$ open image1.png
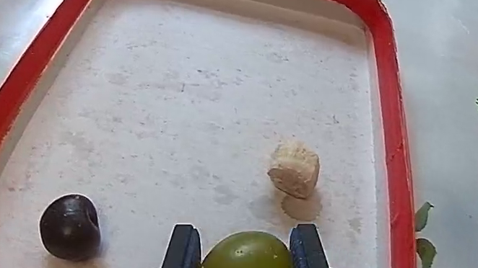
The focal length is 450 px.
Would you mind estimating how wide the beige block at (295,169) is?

~2.4 cm.

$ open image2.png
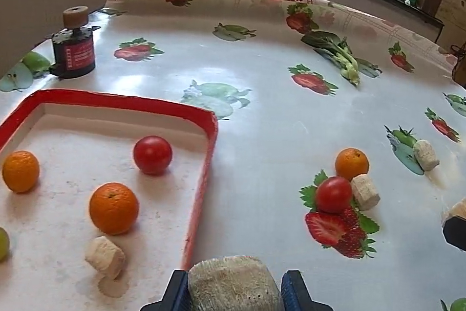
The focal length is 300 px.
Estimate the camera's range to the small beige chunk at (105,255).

~17.3 cm.

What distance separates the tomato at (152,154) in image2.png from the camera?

~23.2 cm.

